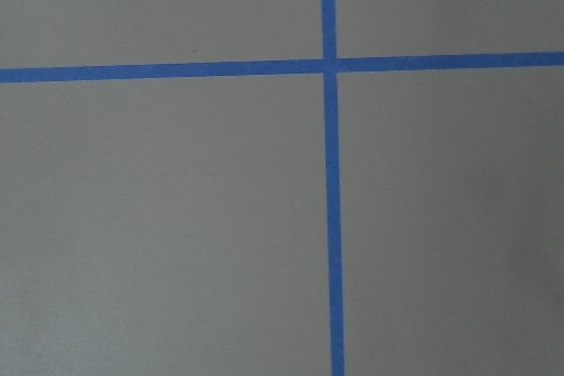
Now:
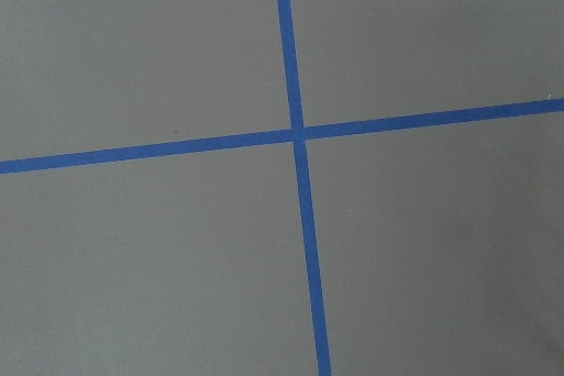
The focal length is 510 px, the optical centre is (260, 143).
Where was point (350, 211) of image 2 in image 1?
[377, 153]
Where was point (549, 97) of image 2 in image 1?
out of view
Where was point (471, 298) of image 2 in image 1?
[494, 254]
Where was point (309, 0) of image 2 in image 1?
out of view
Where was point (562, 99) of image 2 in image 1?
out of view
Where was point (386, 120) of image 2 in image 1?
[427, 58]
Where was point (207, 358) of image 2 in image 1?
[212, 297]
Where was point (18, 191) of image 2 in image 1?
[17, 104]
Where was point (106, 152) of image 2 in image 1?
[117, 68]
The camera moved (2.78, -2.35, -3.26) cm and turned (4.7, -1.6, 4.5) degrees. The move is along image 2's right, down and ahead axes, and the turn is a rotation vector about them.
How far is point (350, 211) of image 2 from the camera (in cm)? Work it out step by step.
Match in image 1: (377, 153)
Lens distortion: small
Without the rotation = (377, 153) rotated by (-4.7, 1.6, -4.5) degrees = (395, 185)
Disparity in x = 395 − 350 = 45 px
Pixels from centre = 395 − 260 = 135 px
Depth = (focal length × move right − pixels from centre × move ahead) / disparity = (510 × 2.78 − 135 × (-3.26)) / 45 = (1417.8 − (-440.1)) / 45 = 1857.9 / 45 = 41.3 cm
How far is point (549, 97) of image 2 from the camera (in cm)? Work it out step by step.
Match in image 1: out of view, so can't triangulate
Estimated depth ≈ 40.0 cm
